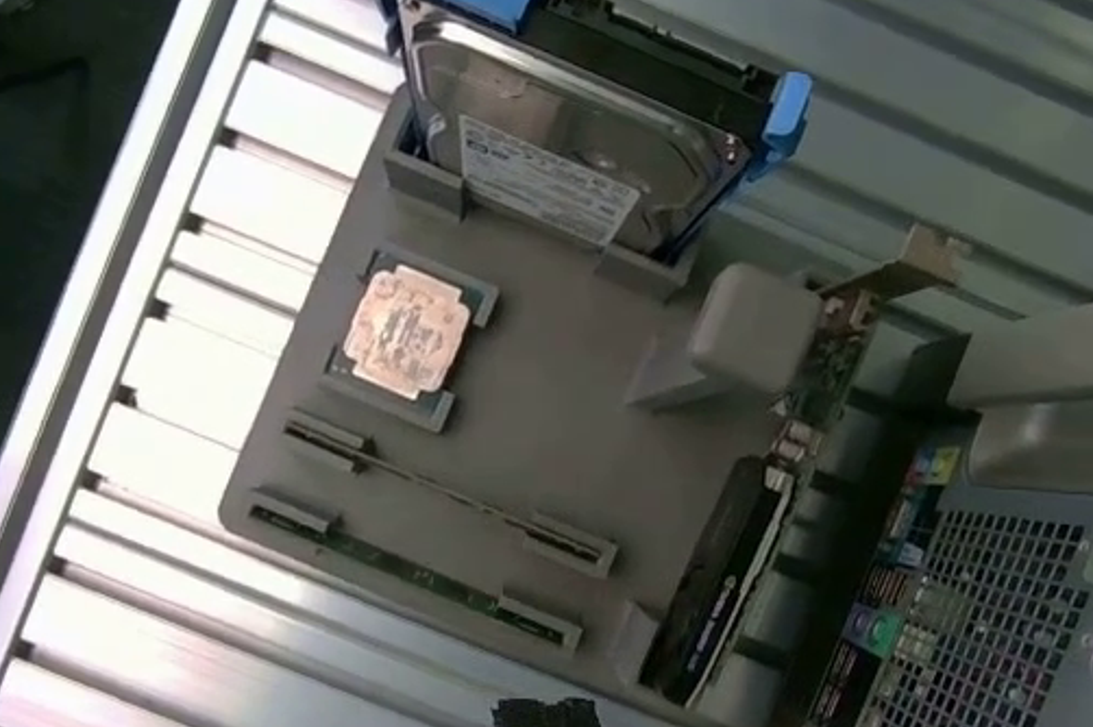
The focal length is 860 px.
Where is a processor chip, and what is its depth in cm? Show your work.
Pixel: (408, 325)
Opposite edges: (382, 388), (430, 276)
Apparent size = sqrt((430 - 382)^2 + (388 - 276)^2) = 122 px
Actual size: about 5.0 cm
Depth = focal length * actual size / apparent size = 860 * 5.0 / 122 = 35.2 cm
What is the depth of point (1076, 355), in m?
0.254
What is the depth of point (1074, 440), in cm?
25.9
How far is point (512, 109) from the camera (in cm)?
24.8
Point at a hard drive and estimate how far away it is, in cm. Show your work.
Pixel: (593, 127)
Opposite edges: (396, 26), (739, 183)
Apparent size = sqrt((739 - 396)^2 + (183 - 26)^2) = 377 px
Actual size: about 10.5 cm
Depth = focal length * actual size / apparent size = 860 * 10.5 / 377 = 24.0 cm
